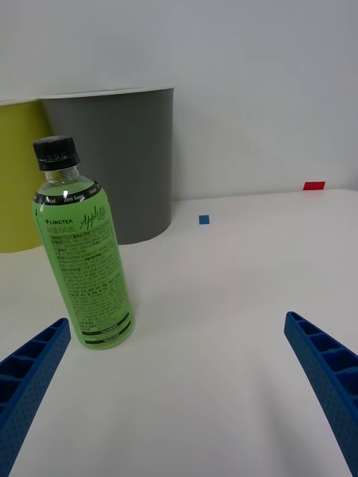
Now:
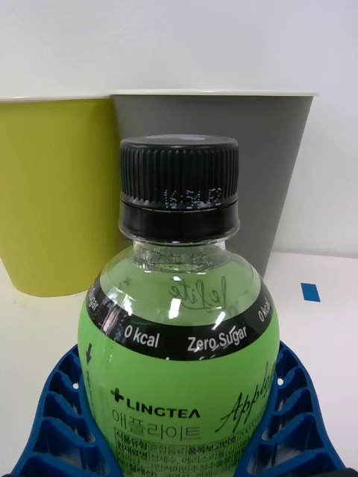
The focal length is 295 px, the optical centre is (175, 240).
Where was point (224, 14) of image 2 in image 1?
[113, 31]
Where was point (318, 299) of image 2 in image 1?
[208, 222]
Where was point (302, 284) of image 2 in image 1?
[199, 216]
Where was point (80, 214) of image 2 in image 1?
[31, 185]
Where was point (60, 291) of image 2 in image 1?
[25, 246]
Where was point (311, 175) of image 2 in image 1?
[196, 140]
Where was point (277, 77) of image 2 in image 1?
[158, 73]
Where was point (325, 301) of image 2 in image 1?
[212, 222]
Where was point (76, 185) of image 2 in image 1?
[25, 164]
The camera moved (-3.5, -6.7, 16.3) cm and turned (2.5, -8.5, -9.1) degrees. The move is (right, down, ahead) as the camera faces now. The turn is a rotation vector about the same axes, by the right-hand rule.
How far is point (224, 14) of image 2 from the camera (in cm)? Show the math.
In image 1: (113, 31)
Lens distortion: too large to triangulate
Depth: about 34.9 cm
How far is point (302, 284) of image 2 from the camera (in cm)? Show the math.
In image 1: (199, 216)
Lens distortion: small
Without the rotation = (199, 216) rotated by (-2.5, 8.5, 9.1) degrees = (246, 236)
Parallax in x = 246 - 302 = -56 px
Pixels from centre = 246 - 175 = 71 px
Depth = (focal length * move right - pixels from centre * move ahead) / parallax = (295 * (-3.5) - 71 * 16.3) / (-56) = (-1032.5 - 1157.3) / (-56) = -2189.8 / (-56) = 39.1 cm
